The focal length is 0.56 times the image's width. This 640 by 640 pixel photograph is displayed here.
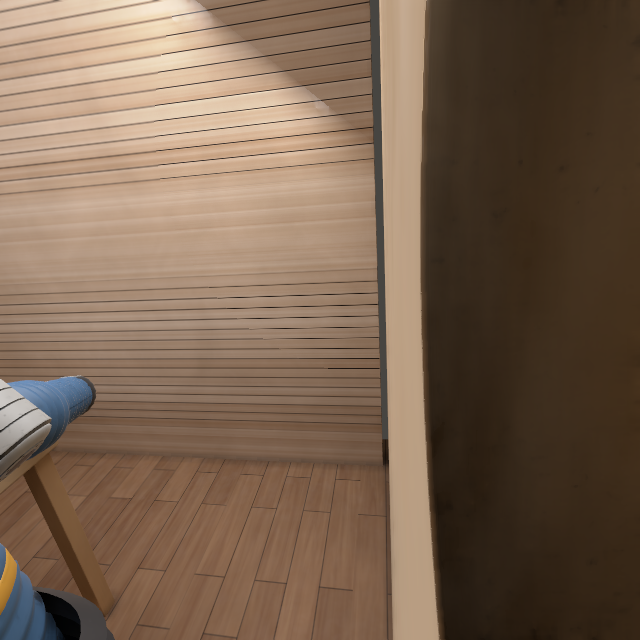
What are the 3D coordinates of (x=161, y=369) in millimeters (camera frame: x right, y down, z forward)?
(-776, 242, 1824)

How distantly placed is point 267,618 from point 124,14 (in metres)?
2.105

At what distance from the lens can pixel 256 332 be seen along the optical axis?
5.461 ft

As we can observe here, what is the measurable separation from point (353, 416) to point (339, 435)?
13.5 cm

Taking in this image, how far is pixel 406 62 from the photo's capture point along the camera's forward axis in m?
0.026

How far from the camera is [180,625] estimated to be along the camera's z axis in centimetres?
125.4

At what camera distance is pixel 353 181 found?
53.71 inches

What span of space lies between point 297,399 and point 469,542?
4.777 feet

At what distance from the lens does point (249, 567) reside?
4.659 ft

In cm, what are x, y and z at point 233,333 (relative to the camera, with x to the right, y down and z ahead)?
(-39.1, 6.1, 168.5)

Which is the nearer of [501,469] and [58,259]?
[501,469]

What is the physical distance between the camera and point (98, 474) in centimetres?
195.7

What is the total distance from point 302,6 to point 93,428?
7.114 feet

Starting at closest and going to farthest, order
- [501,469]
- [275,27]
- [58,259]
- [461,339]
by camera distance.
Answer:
[501,469]
[461,339]
[275,27]
[58,259]

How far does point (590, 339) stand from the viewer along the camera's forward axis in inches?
5.23

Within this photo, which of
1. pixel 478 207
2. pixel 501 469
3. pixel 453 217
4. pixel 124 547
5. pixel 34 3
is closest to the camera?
pixel 501 469

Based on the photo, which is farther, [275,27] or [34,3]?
[34,3]

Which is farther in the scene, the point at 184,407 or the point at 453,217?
the point at 184,407

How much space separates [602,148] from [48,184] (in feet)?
6.384

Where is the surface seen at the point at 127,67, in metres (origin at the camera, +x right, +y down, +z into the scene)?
(-0.690, -0.905, 1.335)

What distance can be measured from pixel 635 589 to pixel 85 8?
6.161 feet

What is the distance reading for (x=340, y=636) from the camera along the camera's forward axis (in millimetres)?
1185

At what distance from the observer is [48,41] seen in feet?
4.405
